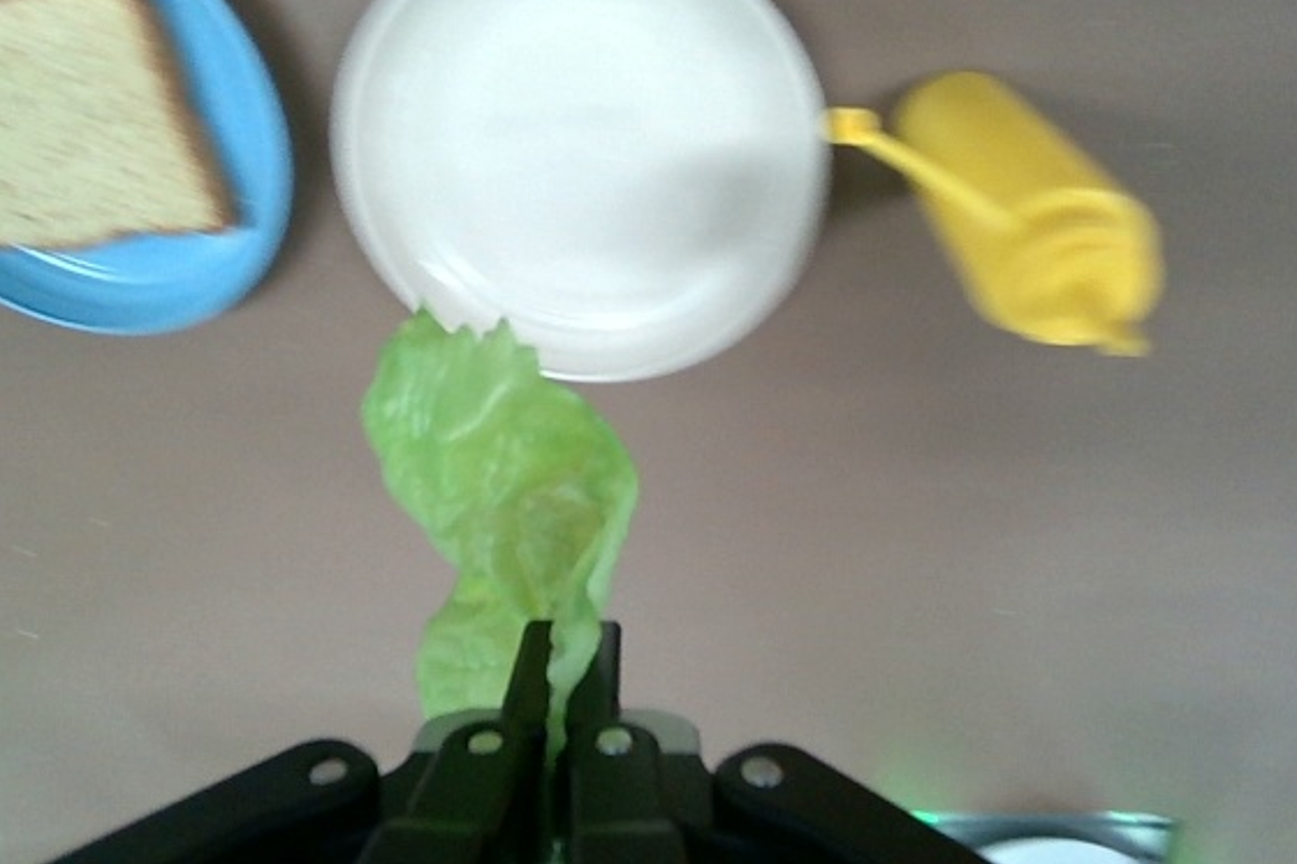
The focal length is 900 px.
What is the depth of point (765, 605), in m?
0.524
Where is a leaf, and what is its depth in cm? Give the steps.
Pixel: (503, 489)
Opposite edges: (428, 534), (636, 491)
Span in pixels = √((636 - 428)² + (534 - 491)²) = 212 px
Physical span ≈ 3.7 cm
Depth = focal length × physical span / span in pixels = 900 × 3.7 / 212 = 15.7 cm
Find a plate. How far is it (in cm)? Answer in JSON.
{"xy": [170, 267], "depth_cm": 41.3}
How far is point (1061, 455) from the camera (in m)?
0.456
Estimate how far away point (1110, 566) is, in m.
0.493
